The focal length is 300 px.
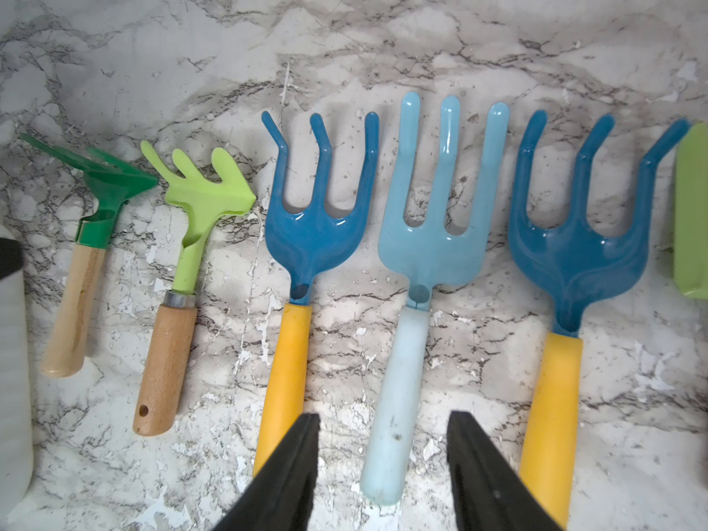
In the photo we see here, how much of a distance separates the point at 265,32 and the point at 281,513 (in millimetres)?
258

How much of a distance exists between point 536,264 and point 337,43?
0.185 meters

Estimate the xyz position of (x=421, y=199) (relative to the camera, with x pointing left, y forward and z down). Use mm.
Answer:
(-44, 185, -39)

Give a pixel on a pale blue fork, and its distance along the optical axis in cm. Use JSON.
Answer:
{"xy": [436, 230], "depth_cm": 17.5}

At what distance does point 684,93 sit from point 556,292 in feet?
0.413

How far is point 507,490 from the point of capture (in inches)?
2.46

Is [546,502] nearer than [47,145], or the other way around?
[546,502]

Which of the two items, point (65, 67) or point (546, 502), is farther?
point (65, 67)

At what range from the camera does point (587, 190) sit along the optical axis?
0.523 feet

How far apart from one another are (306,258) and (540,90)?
0.171 meters

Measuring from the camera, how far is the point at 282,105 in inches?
8.30

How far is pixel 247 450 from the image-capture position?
20.7 centimetres

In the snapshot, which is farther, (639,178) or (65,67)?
(65,67)

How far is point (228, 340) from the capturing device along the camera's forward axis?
0.216m

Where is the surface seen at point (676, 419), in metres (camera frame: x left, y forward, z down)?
(-0.172, 0.147, 0.077)

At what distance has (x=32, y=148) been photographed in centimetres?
26.5

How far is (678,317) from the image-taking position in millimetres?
148

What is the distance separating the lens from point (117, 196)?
24.2 cm
